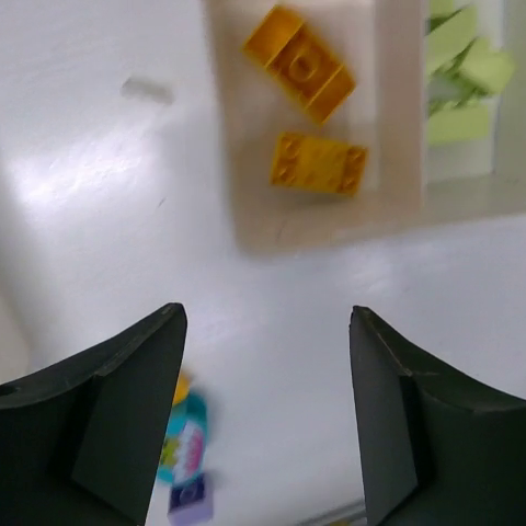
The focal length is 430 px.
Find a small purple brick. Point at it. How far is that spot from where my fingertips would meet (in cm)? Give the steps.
Where the fingertips would meet: at (259, 315), depth ≈ 14.9 cm
Small purple brick: at (191, 506), depth ≈ 33.0 cm
Forward = object depth - fingertip depth = 33.0 - 14.9 = 18.1 cm
Right of the fingertips ≈ -6.0 cm
Down from the fingertips ≈ 16.8 cm
Distance = √(forward² + right² + down²) = √(18.1² + (-6.0)² + 16.8²) = 25.4 cm
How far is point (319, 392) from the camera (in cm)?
34.9
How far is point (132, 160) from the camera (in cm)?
26.7
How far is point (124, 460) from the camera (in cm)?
9.7
